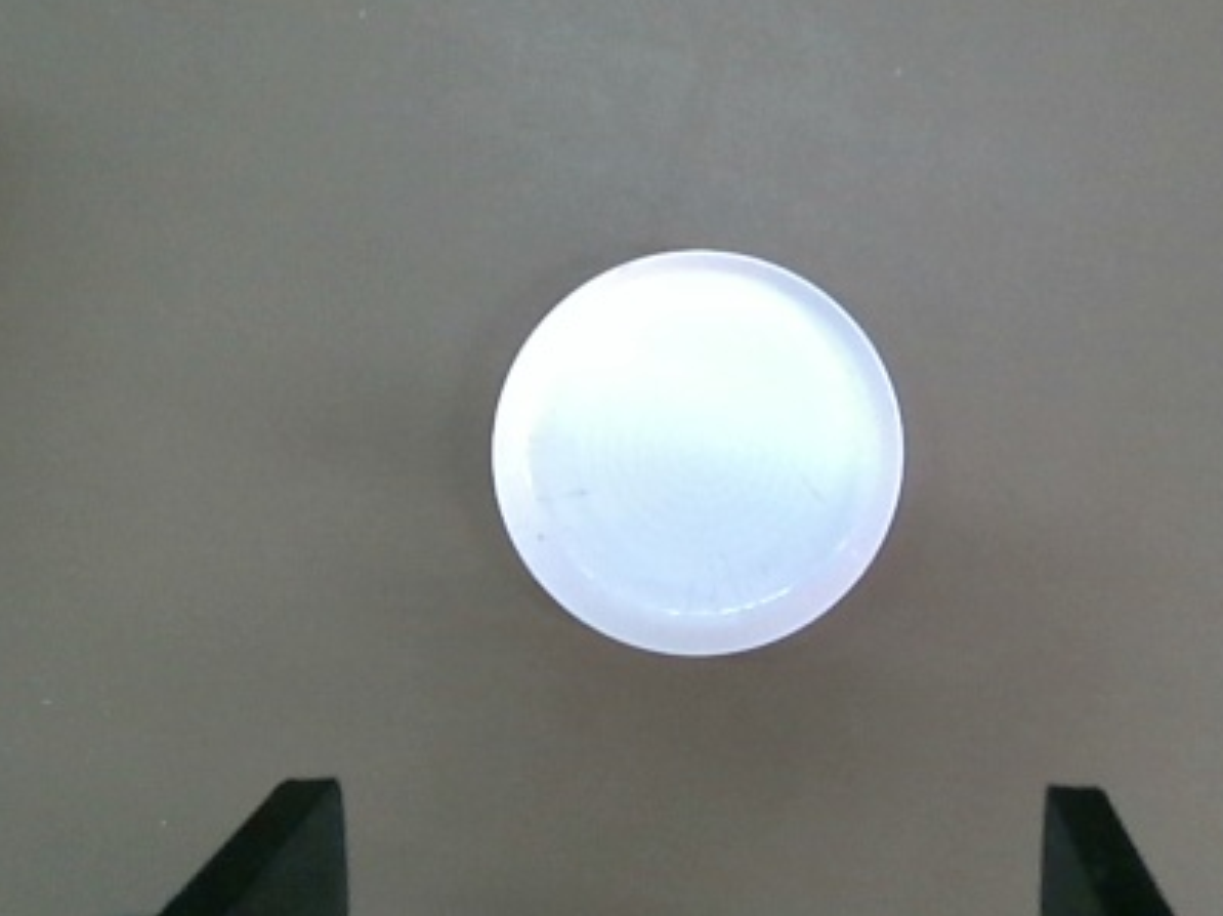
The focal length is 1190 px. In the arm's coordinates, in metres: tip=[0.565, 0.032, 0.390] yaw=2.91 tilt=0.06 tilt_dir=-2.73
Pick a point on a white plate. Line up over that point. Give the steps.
White plate: at (699, 416)
Going straight down, the gripper lands at: (710, 448)
Offset right in the picture ~ -0.004 m
Offset up in the picture ~ 0.014 m
Picture right, in the arm's axes = (cos(yaw), sin(yaw)) = (cos(2.91), sin(2.91)) = (-0.973, 0.230)
Picture up, in the arm's axes = (-sin(yaw), cos(yaw)) = (-0.230, -0.973)
Move = offset right * picture right + offset up * picture up = -0.004 * (-0.973, 0.230) + 0.014 * (-0.230, -0.973) = (0.001, -0.015) m
Goal = tip + move = (0.565, 0.032) + (0.001, -0.015) = (0.566, 0.017) m
Distance to move = sqrt(0.001**2 + (-0.015)**2) = 0.015 m
Lined up before the move (within 0.02 m)? 0.015 < 0.02, so yes
